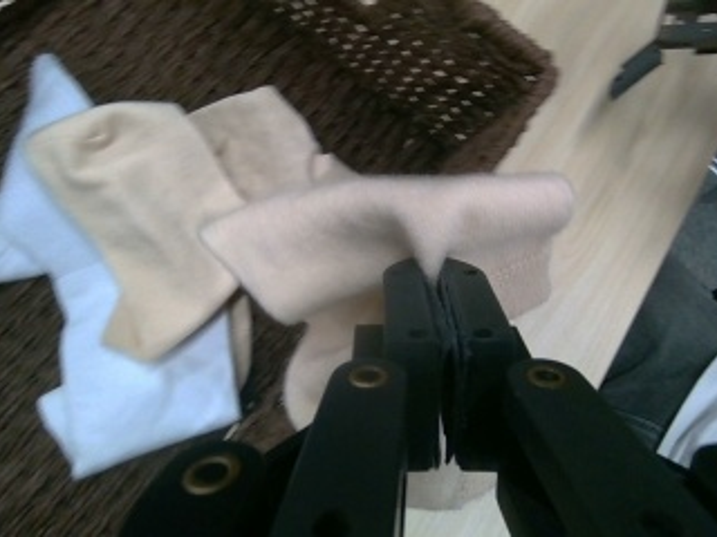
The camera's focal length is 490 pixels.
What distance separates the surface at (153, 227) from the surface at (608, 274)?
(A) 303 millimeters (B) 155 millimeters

(A) 303 millimeters

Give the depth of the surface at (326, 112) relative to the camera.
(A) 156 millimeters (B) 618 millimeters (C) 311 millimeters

(C) 311 millimeters

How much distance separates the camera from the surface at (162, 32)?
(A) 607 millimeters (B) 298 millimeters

(B) 298 millimeters

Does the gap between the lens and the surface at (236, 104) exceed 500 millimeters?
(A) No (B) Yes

(A) No

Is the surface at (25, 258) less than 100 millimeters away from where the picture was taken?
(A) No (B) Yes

(A) No

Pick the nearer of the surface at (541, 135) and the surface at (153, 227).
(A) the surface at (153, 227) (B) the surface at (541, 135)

(A) the surface at (153, 227)

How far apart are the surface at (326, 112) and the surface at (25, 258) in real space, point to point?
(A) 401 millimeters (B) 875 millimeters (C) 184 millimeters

(C) 184 millimeters

